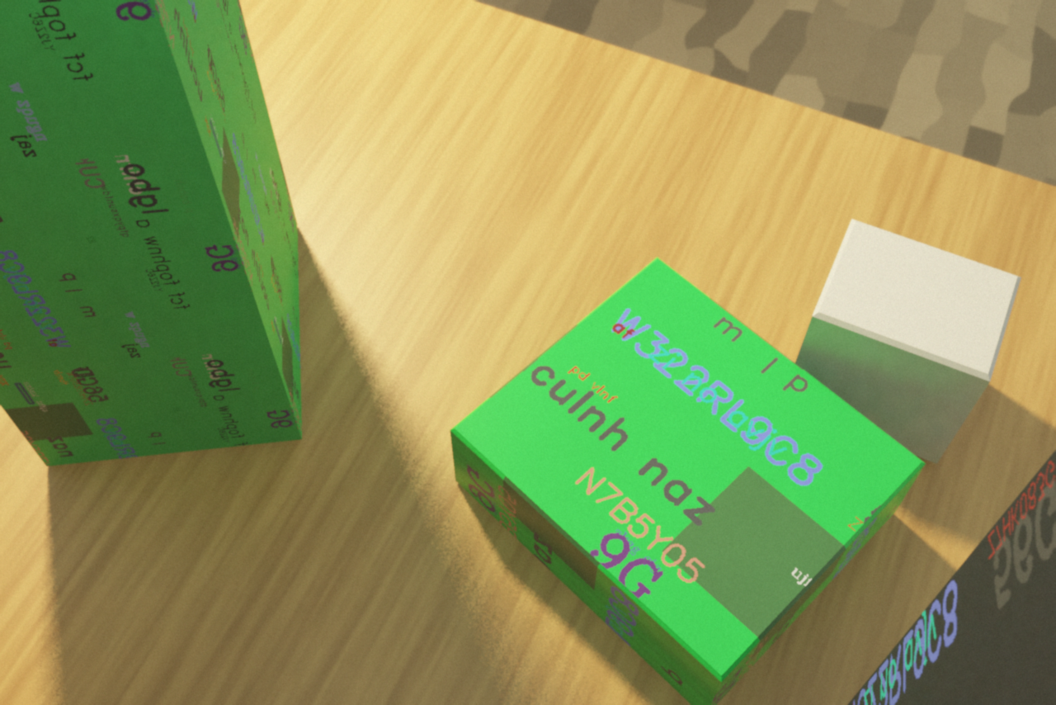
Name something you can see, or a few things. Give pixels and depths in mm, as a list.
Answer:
- box (681, 478): 260 mm

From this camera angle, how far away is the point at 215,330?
251mm

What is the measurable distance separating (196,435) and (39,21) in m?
0.13

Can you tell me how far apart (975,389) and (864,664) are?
6.7 cm

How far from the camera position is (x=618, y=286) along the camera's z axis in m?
0.32

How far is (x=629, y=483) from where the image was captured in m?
0.26

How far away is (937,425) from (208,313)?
0.17 metres

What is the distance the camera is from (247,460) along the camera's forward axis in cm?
29.3

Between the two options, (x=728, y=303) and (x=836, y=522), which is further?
(x=728, y=303)

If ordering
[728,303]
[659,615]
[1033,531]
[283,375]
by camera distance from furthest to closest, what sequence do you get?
[728,303], [283,375], [659,615], [1033,531]

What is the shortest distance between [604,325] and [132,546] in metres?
0.12

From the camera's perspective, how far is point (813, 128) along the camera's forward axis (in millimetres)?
353

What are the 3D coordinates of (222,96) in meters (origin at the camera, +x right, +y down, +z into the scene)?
(-0.059, -0.050, 0.229)

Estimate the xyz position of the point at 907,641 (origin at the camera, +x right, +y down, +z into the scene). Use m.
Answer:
(0.065, 0.049, 0.200)

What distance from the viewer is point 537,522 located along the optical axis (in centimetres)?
26.2

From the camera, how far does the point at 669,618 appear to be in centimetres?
24.3

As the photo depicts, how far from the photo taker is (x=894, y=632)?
270 mm

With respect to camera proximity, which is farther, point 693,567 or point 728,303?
point 728,303
